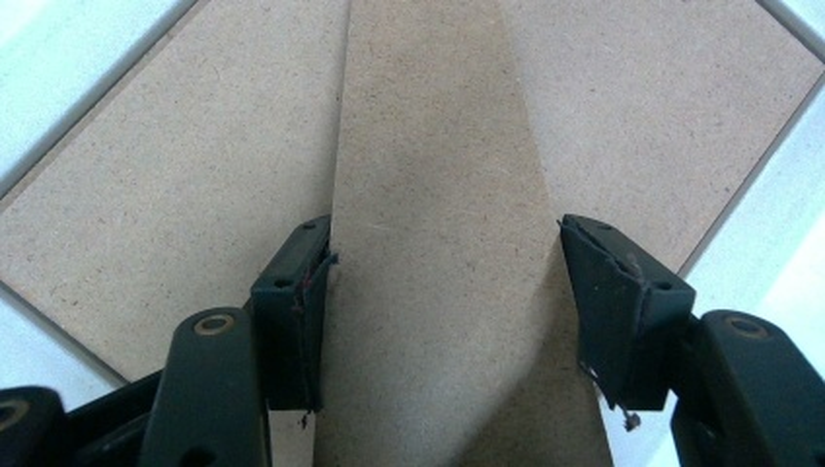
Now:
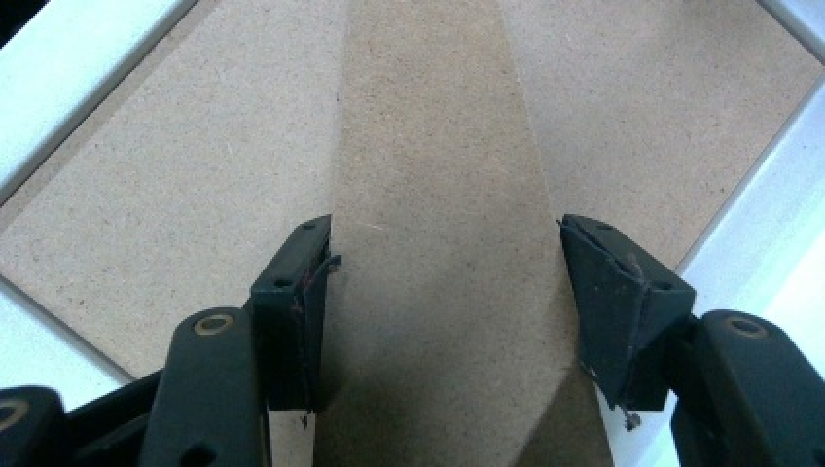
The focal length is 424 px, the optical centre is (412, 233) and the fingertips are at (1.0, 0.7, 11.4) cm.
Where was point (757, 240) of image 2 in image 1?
[764, 239]
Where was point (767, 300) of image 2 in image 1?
[772, 300]
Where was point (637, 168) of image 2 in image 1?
[640, 167]
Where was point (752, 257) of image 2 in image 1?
[758, 257]
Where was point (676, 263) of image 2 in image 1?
[681, 263]
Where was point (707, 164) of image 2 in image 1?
[711, 163]
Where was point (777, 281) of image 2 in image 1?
[783, 280]
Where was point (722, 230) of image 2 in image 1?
[728, 229]
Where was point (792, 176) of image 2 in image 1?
[797, 175]
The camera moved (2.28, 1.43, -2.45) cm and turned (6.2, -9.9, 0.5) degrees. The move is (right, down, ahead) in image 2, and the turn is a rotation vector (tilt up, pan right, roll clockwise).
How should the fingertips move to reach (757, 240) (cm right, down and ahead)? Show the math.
In image 1: (764, 239)
Lens distortion: small
Corrected for the turn = (764, 239) rotated by (-6.2, 9.9, -0.5) degrees = (914, 287)
Shift in x = 914 - 757 = 157 px
Pixels from centre = 914 - 412 = 502 px
Depth = (focal length * move right - pixels from centre * move ahead) / shift = (424 * 2.28 - 502 * (-2.45)) / 157 = (966.72 - (-1229.9)) / 157 = 2196.62 / 157 = 14.0 cm
Right of the camera = (x - centre x) * depth / focal length = (757 - 412) * 14.0 / 424 = 11.4 cm
Down from the camera = (y - centre y) * depth / focal length = (240 - 233) * 14.0 / 424 = 0.2 cm
Offset = (right, down, depth) - fingertips = (11.4, 0.2, 14.0) - (1.0, 0.7, 11.4) = (10.4, -0.5, 2.6) cm
Between the fingers? no
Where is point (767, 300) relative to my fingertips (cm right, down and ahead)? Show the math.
In image 1: (772, 300)
Lens distortion: small
Corrected for the turn = (772, 300) rotated by (-6.2, 9.9, -0.5) degrees = (935, 362)
Shift in x = 935 - 767 = 168 px
Pixels from centre = 935 - 412 = 523 px
Depth = (focal length * move right - pixels from centre * move ahead) / shift = (424 * 2.28 - 523 * (-2.45)) / 168 = (966.72 - (-1281.35)) / 168 = 2248.07 / 168 = 13.4 cm
Right of the camera: about 11.4 cm
Down from the camera: about 2.1 cm
Offset = (right, down, depth) - fingertips = (11.4, 2.1, 13.4) - (1.0, 0.7, 11.4) = (10.4, 1.4, 2.0) cm
Between the fingers? no
